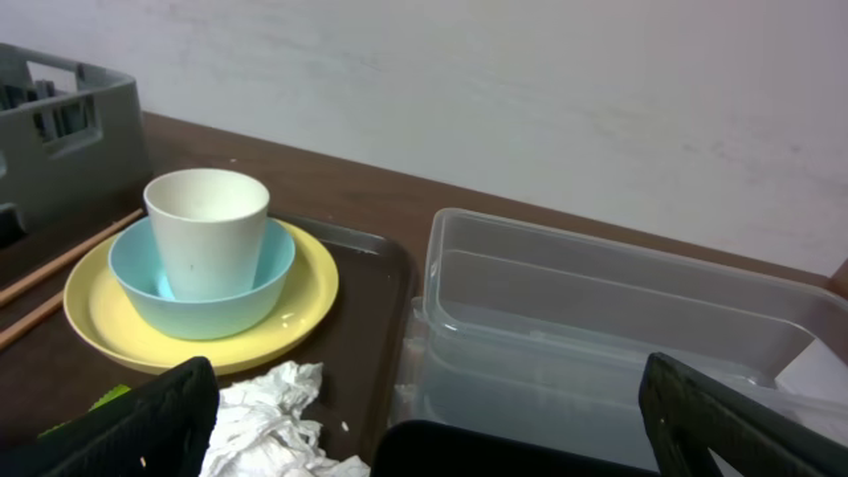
Q: how far do the fingers have to go forward to get to the yellow plate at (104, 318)
(Unit: m) Digits only.
A: 0.164
Q: How deep is the light blue bowl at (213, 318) relative to the fingertips, in the gripper's pointing direction, in m? Digits only.
A: 0.156
Q: How far do I need to slide sideways to line up with the yellow plate, in m?
A: 0.214 to the left
Q: Robot self-check: advance 0.1 m in gripper direction; still short of the cup? Answer yes or no.
A: yes
Q: Does the light blue bowl appear on the right-hand side relative to the gripper? Answer yes or no.
A: no
